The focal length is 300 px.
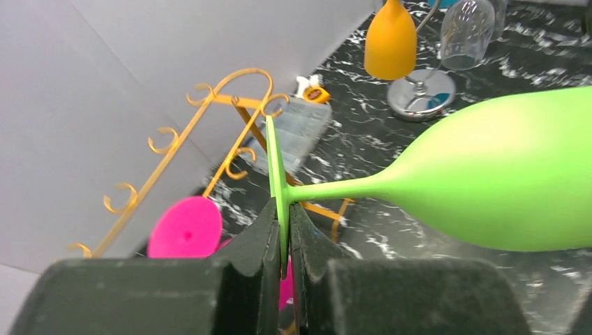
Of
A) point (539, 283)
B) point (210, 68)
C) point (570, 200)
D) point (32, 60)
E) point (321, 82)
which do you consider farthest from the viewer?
point (321, 82)

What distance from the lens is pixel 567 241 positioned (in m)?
0.127

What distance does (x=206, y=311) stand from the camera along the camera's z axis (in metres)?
0.031

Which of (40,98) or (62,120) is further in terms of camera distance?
(62,120)

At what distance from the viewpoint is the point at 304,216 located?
0.119m

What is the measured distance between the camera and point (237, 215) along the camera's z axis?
0.682 m

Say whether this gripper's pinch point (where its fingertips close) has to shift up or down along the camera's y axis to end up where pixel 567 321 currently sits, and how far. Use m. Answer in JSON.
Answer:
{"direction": "down", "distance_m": 0.183}

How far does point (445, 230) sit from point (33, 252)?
2.426ft

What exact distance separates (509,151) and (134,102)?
62.1cm

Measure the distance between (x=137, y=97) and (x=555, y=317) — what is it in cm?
76.1

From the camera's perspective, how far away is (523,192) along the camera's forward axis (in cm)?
11.9

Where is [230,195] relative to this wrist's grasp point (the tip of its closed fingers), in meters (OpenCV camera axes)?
(-0.142, 0.043, 0.571)

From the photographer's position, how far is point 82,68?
50.6cm

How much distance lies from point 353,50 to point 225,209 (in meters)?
0.566

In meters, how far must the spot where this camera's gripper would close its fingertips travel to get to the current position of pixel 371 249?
0.432

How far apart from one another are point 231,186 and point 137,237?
0.257m

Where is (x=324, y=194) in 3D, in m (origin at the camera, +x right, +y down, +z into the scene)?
(0.016, 0.011, 0.141)

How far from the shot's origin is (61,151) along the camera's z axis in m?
0.539

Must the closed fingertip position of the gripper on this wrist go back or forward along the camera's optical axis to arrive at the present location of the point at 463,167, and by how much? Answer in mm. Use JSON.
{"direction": "back", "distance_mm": 23}

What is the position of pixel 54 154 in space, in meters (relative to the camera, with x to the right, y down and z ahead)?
(-0.422, -0.028, 0.534)

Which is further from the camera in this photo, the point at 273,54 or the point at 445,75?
the point at 273,54

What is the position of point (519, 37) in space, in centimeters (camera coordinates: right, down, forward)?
(52.0, -30.3, 67.8)

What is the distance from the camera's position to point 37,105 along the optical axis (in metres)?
0.488

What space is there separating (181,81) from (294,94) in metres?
0.324

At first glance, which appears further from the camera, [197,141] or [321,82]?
[321,82]

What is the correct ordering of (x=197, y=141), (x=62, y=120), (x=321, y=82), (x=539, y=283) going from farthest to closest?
(x=321, y=82) → (x=197, y=141) → (x=62, y=120) → (x=539, y=283)

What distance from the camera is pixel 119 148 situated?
0.605 meters
